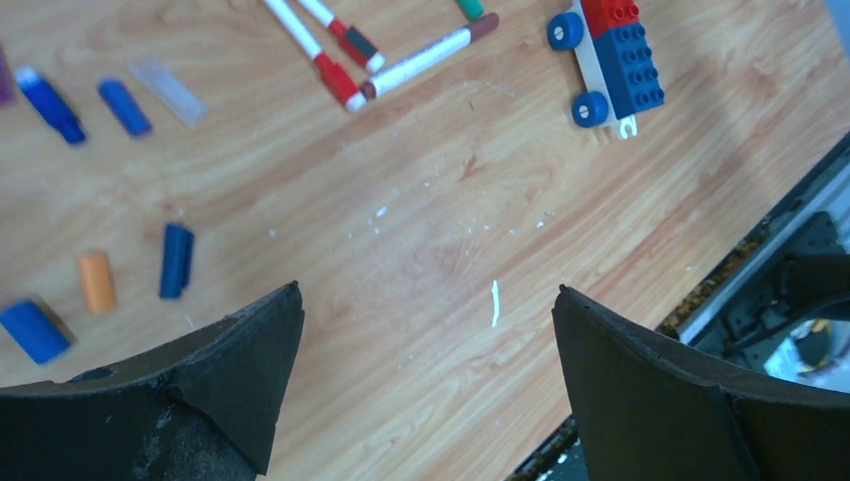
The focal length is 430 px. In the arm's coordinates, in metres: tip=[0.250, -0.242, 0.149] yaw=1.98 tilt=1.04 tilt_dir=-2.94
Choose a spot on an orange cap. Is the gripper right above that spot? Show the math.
Orange cap: pixel (92, 263)
Going straight down, the gripper lands at: (355, 292)
Gap right in the picture ~ -0.140 m
Gap up in the picture ~ 0.013 m
Picture right, in the arm's axes = (cos(yaw), sin(yaw)) = (cos(1.98), sin(1.98)) = (-0.398, 0.917)
Picture up, in the arm's axes = (-sin(yaw), cos(yaw)) = (-0.917, -0.398)
Move = gap right * picture right + gap up * picture up = -0.140 * (-0.398, 0.917) + 0.013 * (-0.917, -0.398) = (0.044, -0.134) m
Target = tip + move = (0.250, -0.242) + (0.044, -0.134) = (0.294, -0.376) m
Length of the move = sqrt(0.044**2 + (-0.134)**2) = 0.141 m
Lined up (within 0.02 m)? 0.141 >= 0.02, so no
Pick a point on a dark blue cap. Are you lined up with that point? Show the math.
Dark blue cap: pixel (25, 321)
Going straight down, the gripper lands at: (355, 292)
Gap right in the picture ~ -0.164 m
Gap up in the picture ~ -0.016 m
Picture right, in the arm's axes = (cos(yaw), sin(yaw)) = (cos(1.98), sin(1.98)) = (-0.398, 0.917)
Picture up, in the arm's axes = (-sin(yaw), cos(yaw)) = (-0.917, -0.398)
Move = gap right * picture right + gap up * picture up = -0.164 * (-0.398, 0.917) + (-0.016) * (-0.917, -0.398) = (0.080, -0.144) m
Target = tip + move = (0.250, -0.242) + (0.080, -0.144) = (0.330, -0.386) m
Length of the move = sqrt(0.080**2 + (-0.144)**2) = 0.165 m
Lined up (within 0.02 m)? 0.165 >= 0.02, so no
